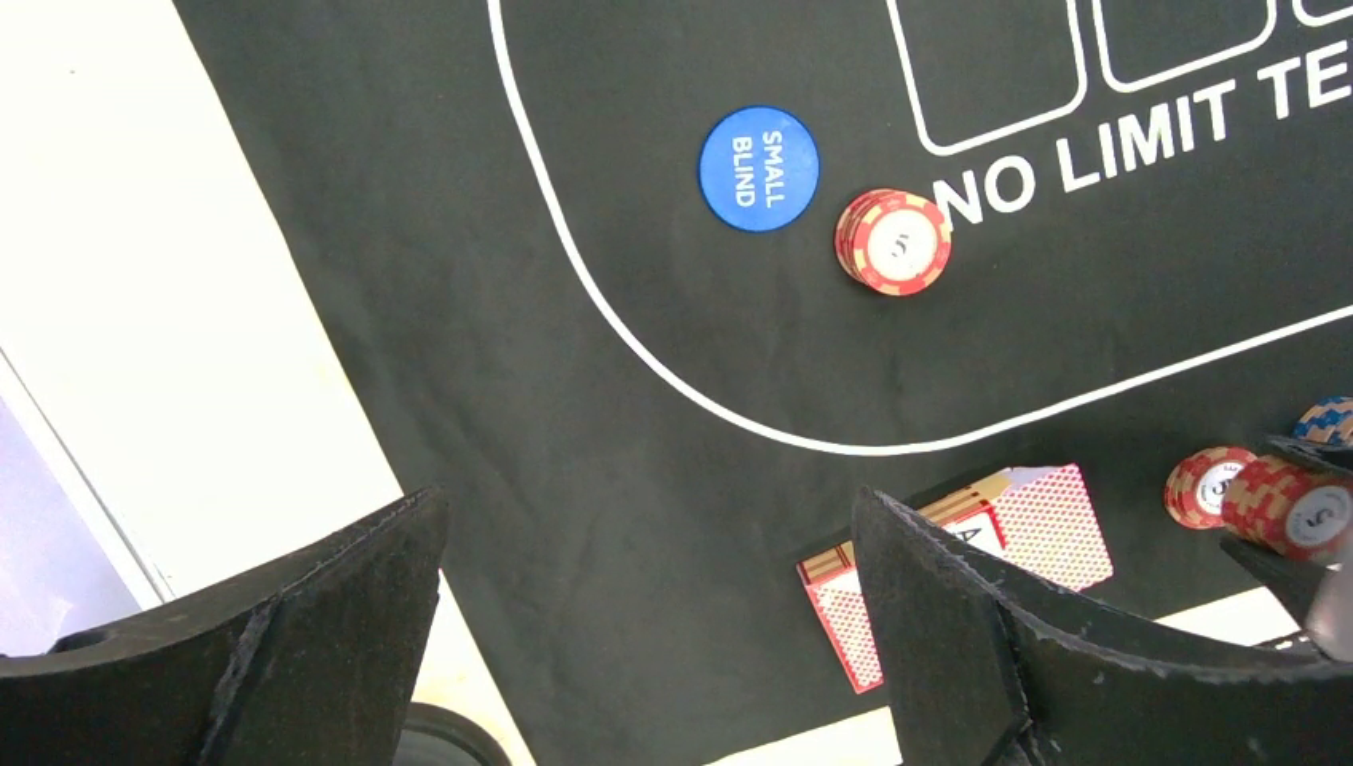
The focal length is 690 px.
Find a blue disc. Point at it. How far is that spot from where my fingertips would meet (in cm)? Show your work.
Where the fingertips would meet: at (650, 501), depth ≈ 14.8 cm
Blue disc: at (758, 158), depth ≈ 27.5 cm
Forward = object depth - fingertip depth = 27.5 - 14.8 = 12.7 cm
Right of the fingertips ≈ 3.7 cm
Down from the fingertips ≈ -11.7 cm
Straight-line distance = sqrt(forward^2 + right^2 + down^2) = sqrt(12.7^2 + 3.7^2 + (-11.7)^2) = 17.7 cm
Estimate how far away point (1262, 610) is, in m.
0.347
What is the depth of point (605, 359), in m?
0.297
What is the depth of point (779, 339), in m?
0.299
